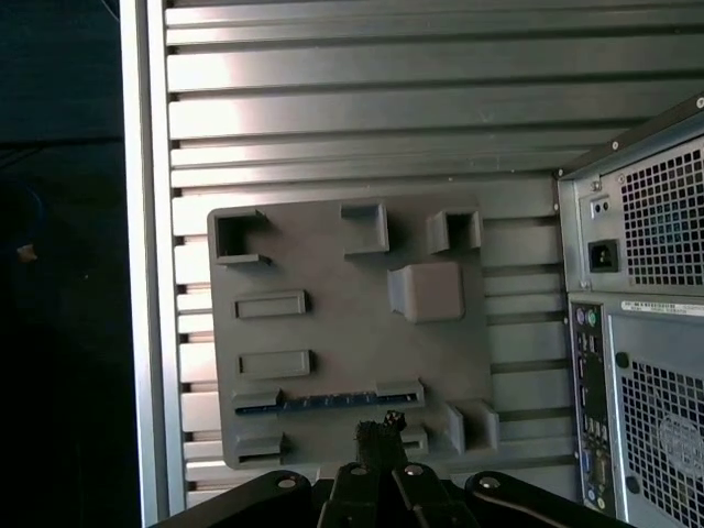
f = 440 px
Behind the grey holder tray seen at column 329, row 330, at a greater camera distance, sits the spot at column 55, row 150, by 81 cm.
Behind the spot at column 640, row 228, at a greater camera distance, sits the thin dark ram seen at column 325, row 404, by 5 cm.
Behind the spot at column 360, row 502, at a greater camera distance, sits the spot at column 406, row 338, by 25 cm.
Behind the spot at column 249, row 127, at a greater camera distance, sits the spot at column 111, row 344, by 78 cm.
